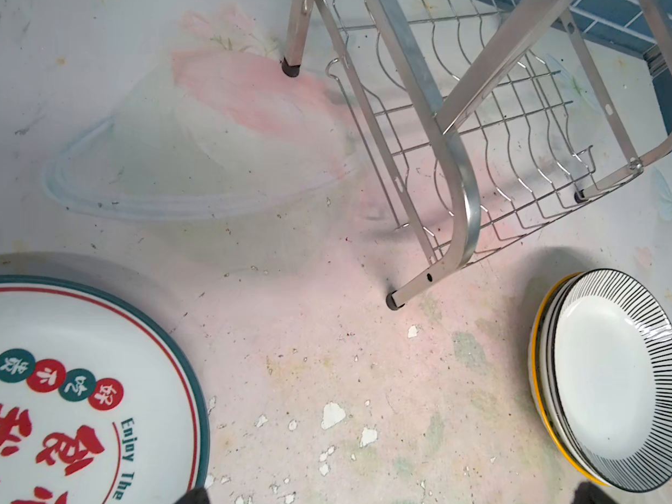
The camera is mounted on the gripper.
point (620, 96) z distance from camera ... 21.0 inches.
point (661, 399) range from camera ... 13.4 inches.
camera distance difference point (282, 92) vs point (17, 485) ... 5.1 inches.
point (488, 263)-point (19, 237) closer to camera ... Point (19, 237).
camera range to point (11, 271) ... 10.4 inches.
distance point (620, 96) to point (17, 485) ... 30.8 inches.
